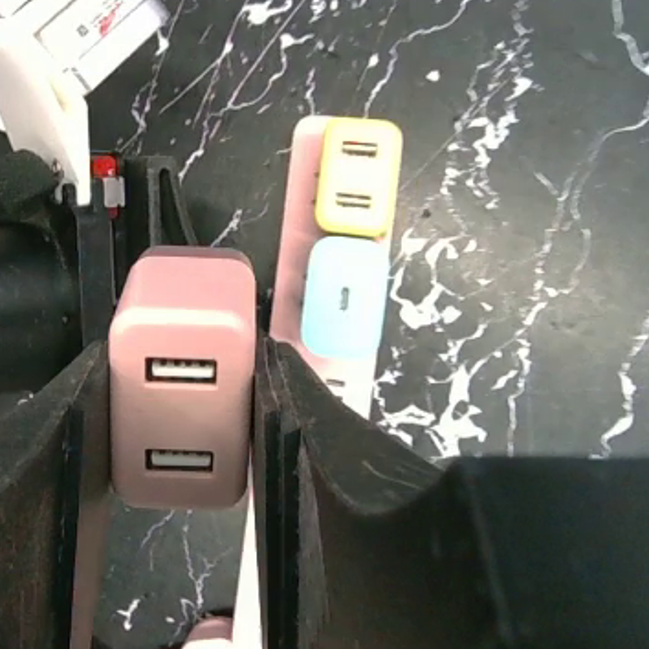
Input: Is the yellow plug seen at (362, 147)'s width bigger than 0.5 inches?
Output: yes
